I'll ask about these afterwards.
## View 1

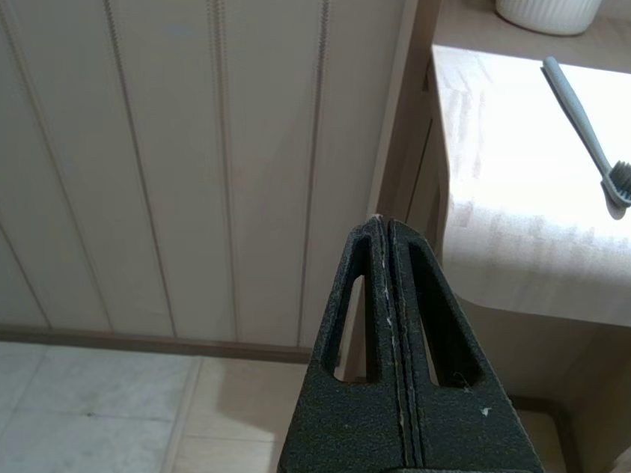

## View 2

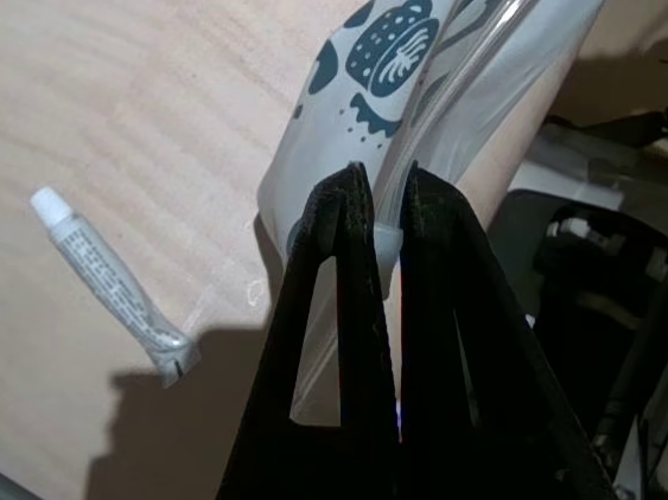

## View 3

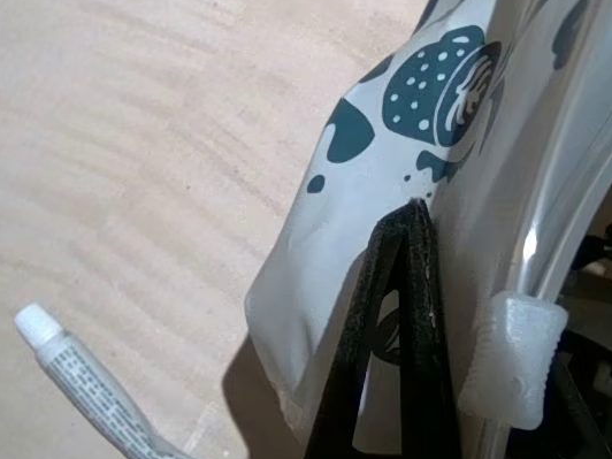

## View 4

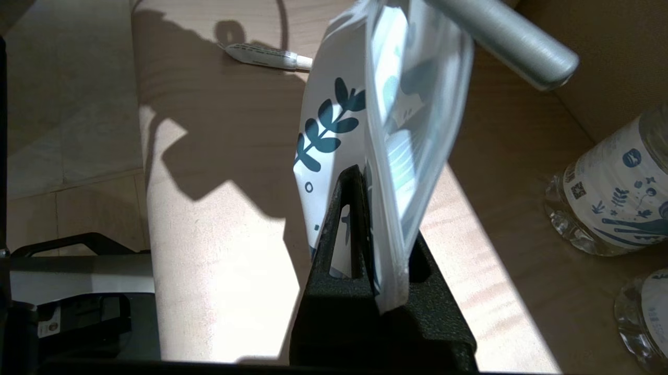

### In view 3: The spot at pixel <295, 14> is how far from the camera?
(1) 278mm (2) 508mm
(1)

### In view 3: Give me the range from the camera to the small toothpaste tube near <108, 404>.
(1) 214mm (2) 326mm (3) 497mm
(1)

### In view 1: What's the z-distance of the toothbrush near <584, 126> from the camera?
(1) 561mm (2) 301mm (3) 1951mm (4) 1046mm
(2)

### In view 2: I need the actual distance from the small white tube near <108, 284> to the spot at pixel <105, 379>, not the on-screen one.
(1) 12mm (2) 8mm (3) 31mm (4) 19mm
(3)

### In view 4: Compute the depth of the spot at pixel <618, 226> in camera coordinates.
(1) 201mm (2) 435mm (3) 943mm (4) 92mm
(1)

